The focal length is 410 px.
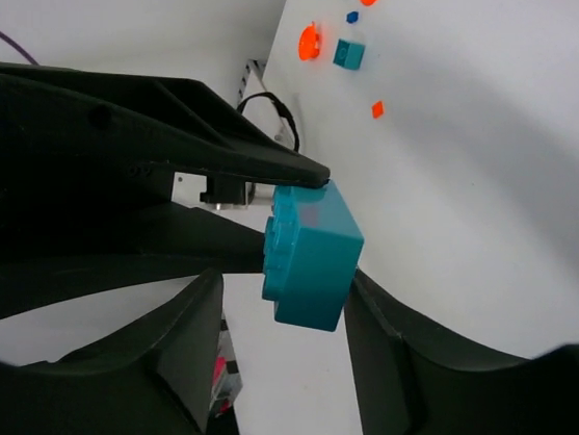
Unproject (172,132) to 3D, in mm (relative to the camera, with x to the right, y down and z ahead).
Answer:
(-39, -28, 135)

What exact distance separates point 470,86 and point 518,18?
0.209 ft

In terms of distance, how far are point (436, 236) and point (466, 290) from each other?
0.200 ft

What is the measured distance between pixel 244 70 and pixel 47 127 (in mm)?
817

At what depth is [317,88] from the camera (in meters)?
0.61

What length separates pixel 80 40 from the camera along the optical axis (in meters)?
0.74

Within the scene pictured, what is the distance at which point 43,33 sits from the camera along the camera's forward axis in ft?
2.35

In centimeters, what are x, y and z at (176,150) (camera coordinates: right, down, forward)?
(-3.8, -2.2, 13.7)

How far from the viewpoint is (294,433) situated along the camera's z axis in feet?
2.21

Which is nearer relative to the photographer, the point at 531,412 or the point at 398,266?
the point at 531,412

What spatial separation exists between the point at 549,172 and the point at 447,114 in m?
0.12

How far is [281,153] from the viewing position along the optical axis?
0.16 m

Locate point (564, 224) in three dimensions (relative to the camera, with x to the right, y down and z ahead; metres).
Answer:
(0.203, 0.005, 0.297)

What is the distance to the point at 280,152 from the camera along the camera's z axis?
0.520 feet

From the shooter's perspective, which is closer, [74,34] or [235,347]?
[74,34]

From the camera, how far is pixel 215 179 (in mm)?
579

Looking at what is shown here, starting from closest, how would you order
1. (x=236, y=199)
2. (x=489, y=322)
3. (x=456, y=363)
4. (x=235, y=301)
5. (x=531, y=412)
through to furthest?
1. (x=531, y=412)
2. (x=456, y=363)
3. (x=489, y=322)
4. (x=236, y=199)
5. (x=235, y=301)

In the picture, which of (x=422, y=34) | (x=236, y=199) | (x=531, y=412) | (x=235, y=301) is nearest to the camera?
(x=531, y=412)

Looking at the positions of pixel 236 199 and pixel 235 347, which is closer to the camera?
pixel 236 199

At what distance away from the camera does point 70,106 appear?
12.2 centimetres

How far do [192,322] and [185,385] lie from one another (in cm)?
1.4

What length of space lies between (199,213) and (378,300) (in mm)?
113

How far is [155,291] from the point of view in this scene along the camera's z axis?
1187 mm
